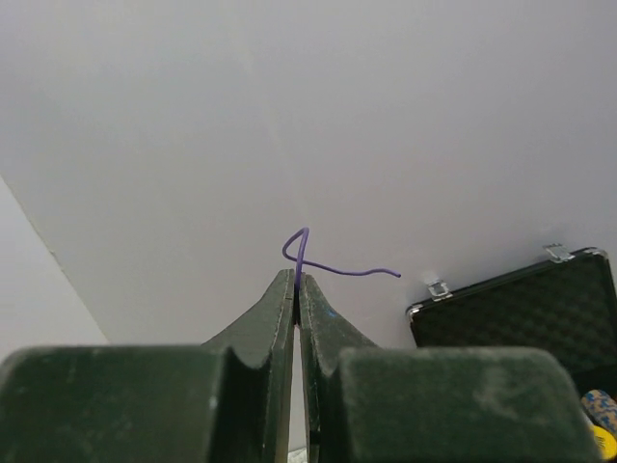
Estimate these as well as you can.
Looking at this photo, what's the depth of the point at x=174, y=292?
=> Depth: 595 millimetres.
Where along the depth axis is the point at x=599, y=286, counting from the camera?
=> Depth: 557 millimetres.
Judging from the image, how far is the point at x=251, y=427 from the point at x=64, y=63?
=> approx 574 millimetres
